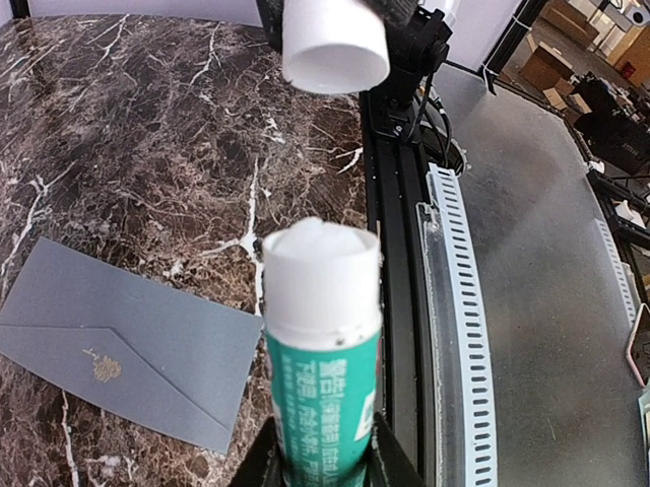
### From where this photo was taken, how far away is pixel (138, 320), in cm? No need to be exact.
~24 centimetres

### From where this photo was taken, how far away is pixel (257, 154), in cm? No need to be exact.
~35 centimetres

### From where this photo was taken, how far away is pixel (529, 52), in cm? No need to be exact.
~260 centimetres

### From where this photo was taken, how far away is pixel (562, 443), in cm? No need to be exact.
~26 centimetres

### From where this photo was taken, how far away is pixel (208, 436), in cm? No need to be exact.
~21 centimetres

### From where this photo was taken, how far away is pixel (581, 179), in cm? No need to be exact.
~53 centimetres

